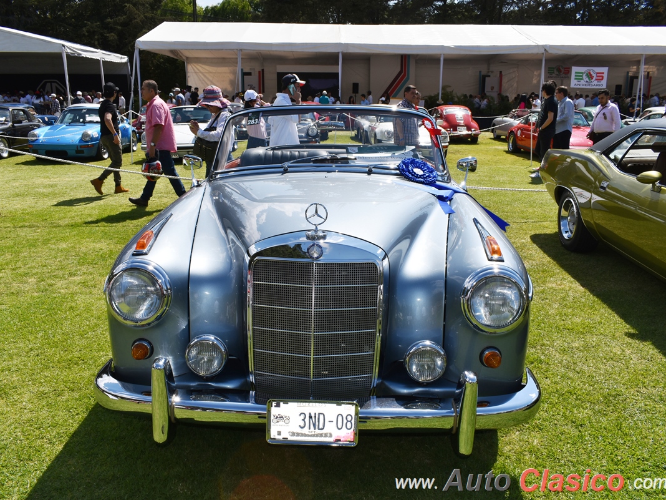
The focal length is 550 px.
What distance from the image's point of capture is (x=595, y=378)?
3658mm

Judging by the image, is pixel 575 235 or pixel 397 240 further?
pixel 575 235

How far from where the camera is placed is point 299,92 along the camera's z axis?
809 cm

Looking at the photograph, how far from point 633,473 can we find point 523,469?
1.75 feet

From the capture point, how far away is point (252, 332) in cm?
258

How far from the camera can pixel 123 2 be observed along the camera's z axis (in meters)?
41.3

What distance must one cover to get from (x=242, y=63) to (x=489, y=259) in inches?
1128

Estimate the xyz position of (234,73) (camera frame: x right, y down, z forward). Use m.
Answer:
(-5.19, -9.26, 29.06)

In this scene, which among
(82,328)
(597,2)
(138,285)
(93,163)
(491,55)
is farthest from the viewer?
(597,2)

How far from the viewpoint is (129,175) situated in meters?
12.5

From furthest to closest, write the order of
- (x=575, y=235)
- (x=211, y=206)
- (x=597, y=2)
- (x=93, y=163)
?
(x=597, y=2) → (x=93, y=163) → (x=575, y=235) → (x=211, y=206)

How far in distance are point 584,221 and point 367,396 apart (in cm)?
427

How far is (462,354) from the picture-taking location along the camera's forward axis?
2556mm

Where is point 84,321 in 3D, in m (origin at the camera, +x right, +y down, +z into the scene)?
(-2.01, 0.58, 4.47)

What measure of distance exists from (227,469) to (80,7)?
4653cm

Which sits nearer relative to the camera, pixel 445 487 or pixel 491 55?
pixel 445 487

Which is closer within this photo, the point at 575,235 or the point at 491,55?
the point at 575,235

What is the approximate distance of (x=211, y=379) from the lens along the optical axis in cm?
257

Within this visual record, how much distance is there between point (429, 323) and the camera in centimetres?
258

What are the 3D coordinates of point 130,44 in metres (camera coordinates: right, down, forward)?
(-15.02, -15.22, 41.04)

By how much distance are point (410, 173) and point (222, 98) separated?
4.93 metres

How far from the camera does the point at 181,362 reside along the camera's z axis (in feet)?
8.53

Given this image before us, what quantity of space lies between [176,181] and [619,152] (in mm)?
5771
